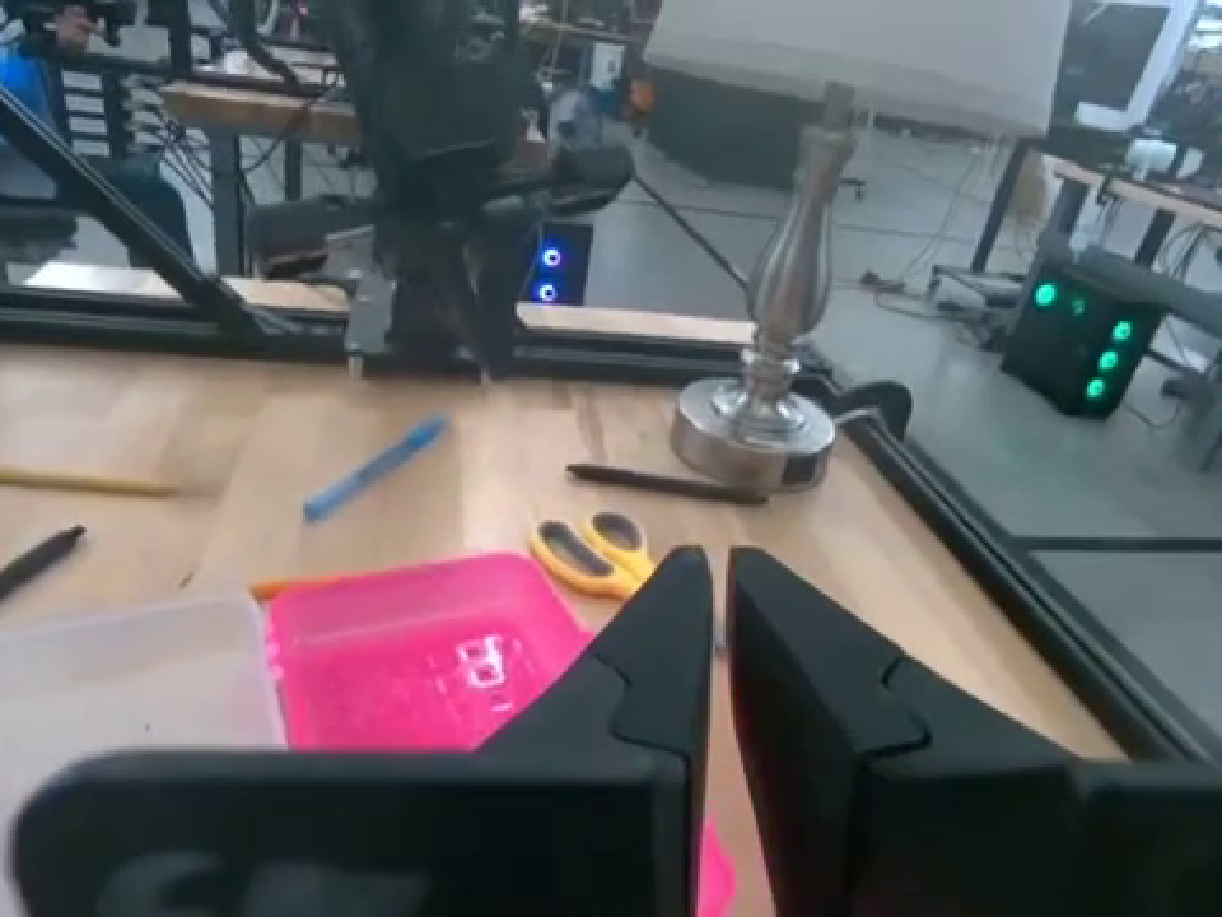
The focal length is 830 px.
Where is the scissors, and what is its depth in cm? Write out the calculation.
Pixel: (596, 551)
Opposite edges: (535, 555), (650, 555)
Size in pixels = 650 - 535 = 115 px
Real size ~ 6.9 cm
Depth = focal length * real size / size in pixels = 830 * 6.9 / 115 = 49.8 cm
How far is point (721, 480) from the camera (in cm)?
61.2
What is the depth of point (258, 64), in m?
1.863
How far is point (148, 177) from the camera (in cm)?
185.4
